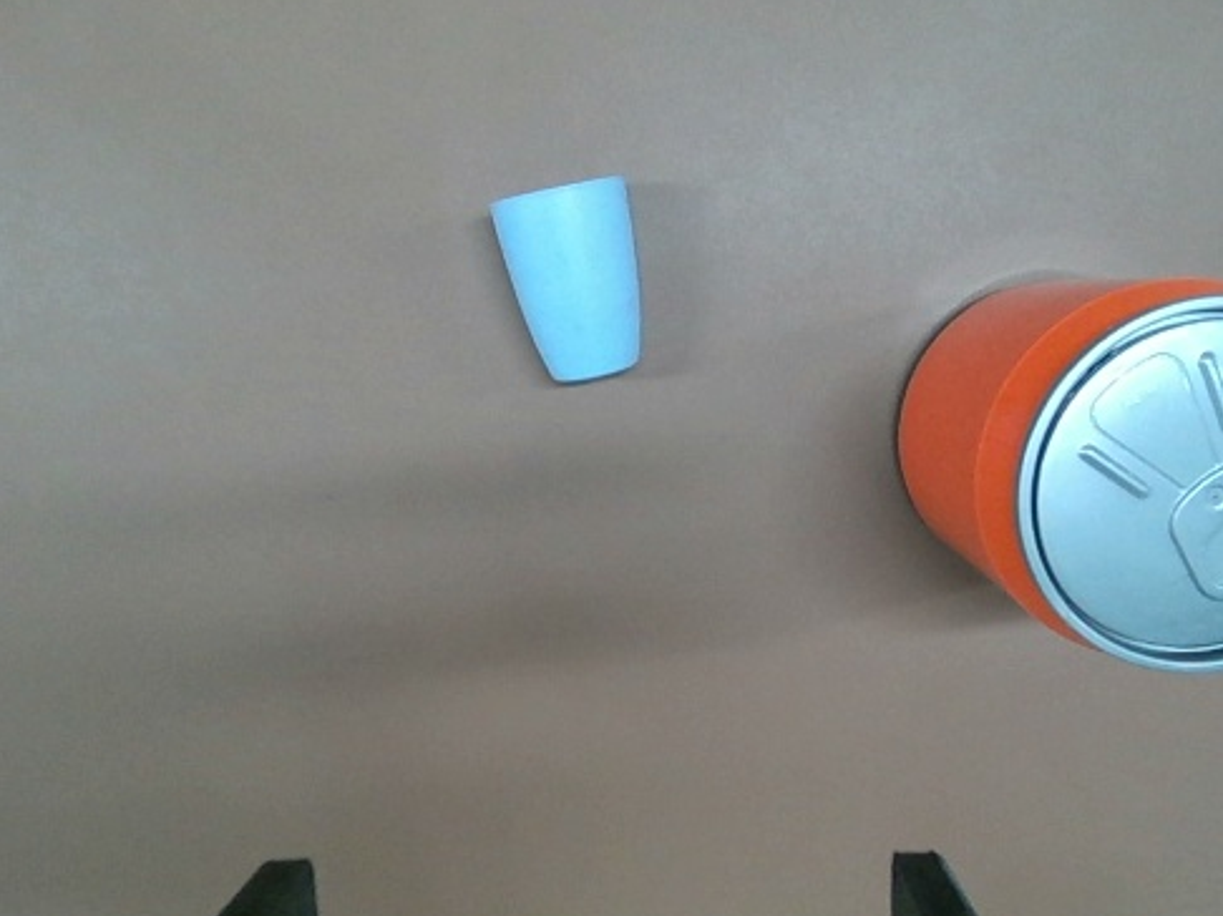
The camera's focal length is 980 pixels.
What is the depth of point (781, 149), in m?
0.574
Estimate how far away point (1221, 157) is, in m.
0.570
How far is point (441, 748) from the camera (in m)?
0.659
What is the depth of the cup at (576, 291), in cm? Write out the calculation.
Physical size ≈ 11.0 cm
Opposite edges: (555, 186), (594, 379)
Apparent size = √((594 - 555)² + (379 - 186)²) = 197 px
Distance from the camera = focal length · physical size / apparent size = 980 · 11.0 / 197 = 54.7 cm
